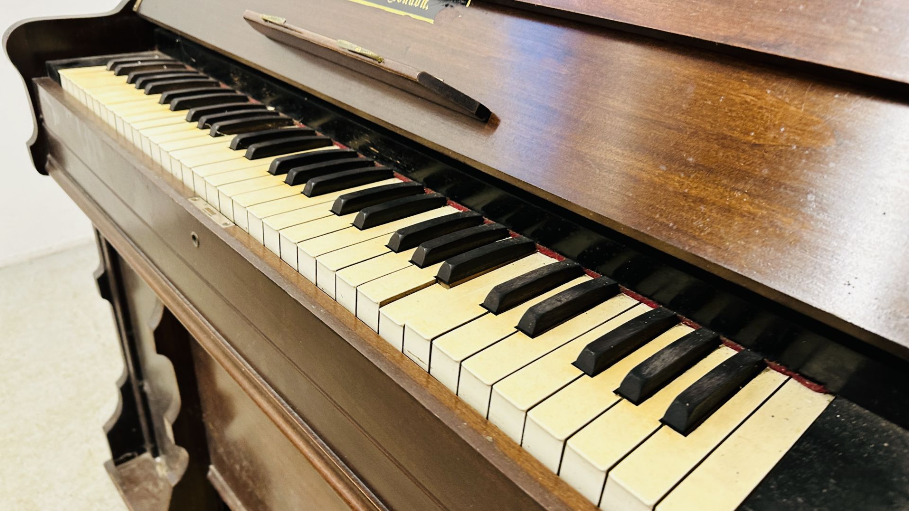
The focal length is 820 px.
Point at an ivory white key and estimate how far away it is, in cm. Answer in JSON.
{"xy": [441, 326], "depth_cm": 54.7}
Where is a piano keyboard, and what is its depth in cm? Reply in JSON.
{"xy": [475, 298], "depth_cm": 58.0}
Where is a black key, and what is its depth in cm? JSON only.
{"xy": [624, 340], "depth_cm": 52.7}
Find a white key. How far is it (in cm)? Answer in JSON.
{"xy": [683, 451], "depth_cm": 46.2}
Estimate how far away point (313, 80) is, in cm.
82.8
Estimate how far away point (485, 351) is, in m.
0.53
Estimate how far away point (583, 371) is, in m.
0.51
